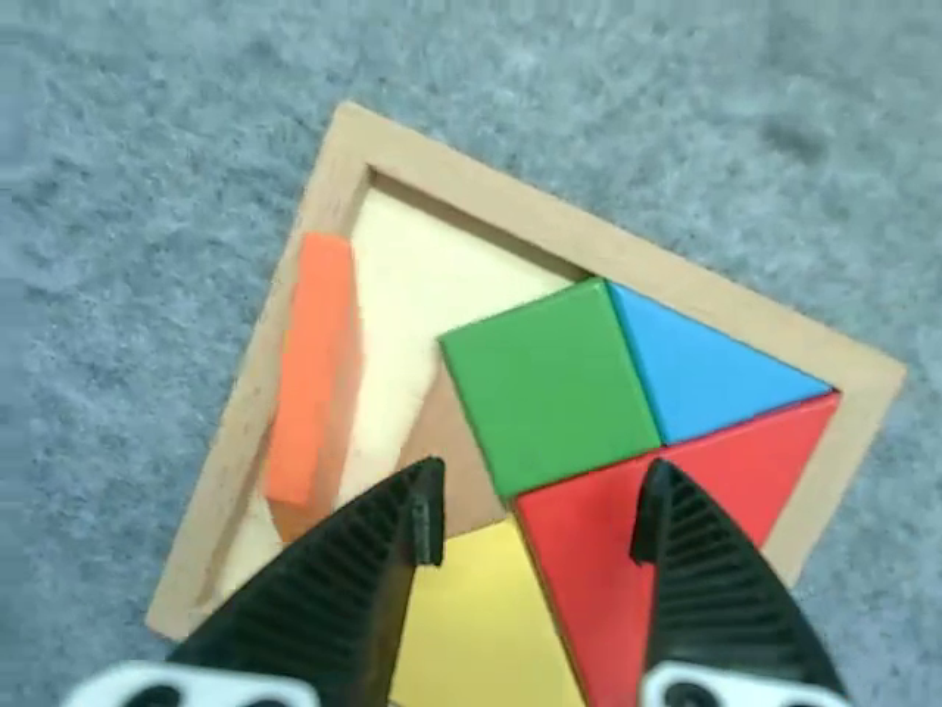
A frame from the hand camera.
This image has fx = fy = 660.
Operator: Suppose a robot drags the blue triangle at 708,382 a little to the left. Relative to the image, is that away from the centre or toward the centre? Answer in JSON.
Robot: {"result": "toward the centre"}
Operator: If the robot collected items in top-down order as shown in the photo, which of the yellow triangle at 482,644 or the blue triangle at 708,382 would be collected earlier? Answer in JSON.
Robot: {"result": "the blue triangle"}
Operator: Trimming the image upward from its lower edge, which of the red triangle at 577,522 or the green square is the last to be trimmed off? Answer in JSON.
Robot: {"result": "the green square"}
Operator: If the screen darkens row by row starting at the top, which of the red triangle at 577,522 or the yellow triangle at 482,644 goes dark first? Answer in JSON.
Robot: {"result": "the red triangle"}
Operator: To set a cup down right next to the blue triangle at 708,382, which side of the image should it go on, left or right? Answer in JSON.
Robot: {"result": "right"}
